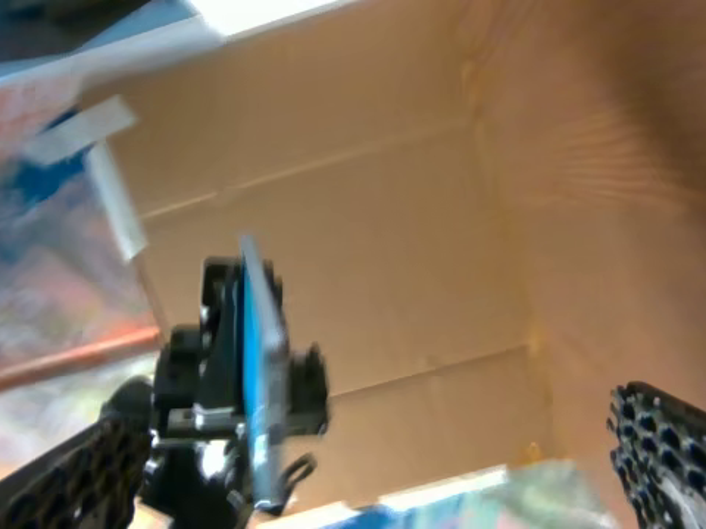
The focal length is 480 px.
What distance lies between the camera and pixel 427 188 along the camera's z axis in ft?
2.464

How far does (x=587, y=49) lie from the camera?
14.38 inches

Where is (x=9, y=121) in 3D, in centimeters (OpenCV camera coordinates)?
(-55.6, -23.3, 77.4)

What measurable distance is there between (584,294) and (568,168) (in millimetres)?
144

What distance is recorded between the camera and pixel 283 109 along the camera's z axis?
2.442ft

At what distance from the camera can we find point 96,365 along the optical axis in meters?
0.841

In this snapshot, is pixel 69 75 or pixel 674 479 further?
pixel 69 75

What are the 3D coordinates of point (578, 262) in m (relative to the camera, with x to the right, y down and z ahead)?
(0.241, -0.003, 0.504)

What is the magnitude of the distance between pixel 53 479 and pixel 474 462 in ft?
2.814

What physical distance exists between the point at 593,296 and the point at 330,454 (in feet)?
1.782

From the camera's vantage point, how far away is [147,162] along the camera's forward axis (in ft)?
2.527

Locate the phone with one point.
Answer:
(258,369)

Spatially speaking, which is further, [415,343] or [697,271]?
[415,343]

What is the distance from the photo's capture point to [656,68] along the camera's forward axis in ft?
0.956

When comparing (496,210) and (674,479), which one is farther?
(496,210)

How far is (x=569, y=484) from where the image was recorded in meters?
0.827

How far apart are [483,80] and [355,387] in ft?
1.714

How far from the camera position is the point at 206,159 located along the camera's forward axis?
764 mm
